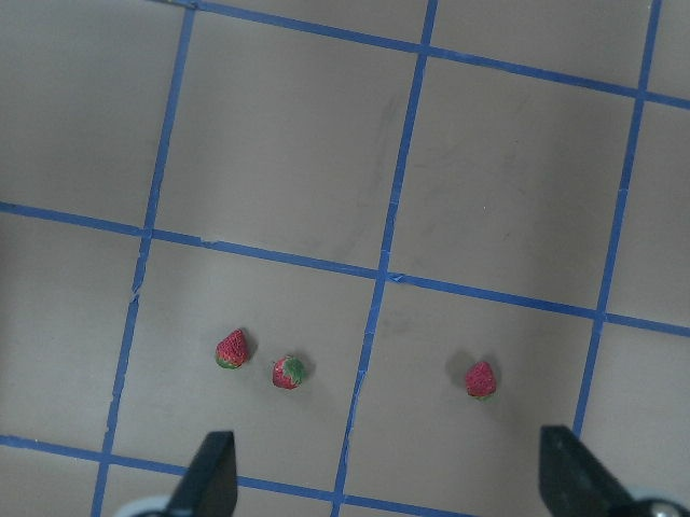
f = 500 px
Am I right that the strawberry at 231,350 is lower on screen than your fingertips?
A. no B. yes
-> A. no
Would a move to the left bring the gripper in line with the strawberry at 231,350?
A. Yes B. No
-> A. Yes
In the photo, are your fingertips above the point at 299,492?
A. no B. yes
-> B. yes
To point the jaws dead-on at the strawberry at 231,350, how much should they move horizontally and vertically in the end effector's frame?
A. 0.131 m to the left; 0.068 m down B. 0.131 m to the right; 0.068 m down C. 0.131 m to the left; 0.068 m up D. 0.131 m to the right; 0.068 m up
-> A. 0.131 m to the left; 0.068 m down
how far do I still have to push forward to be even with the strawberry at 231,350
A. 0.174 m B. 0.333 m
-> B. 0.333 m
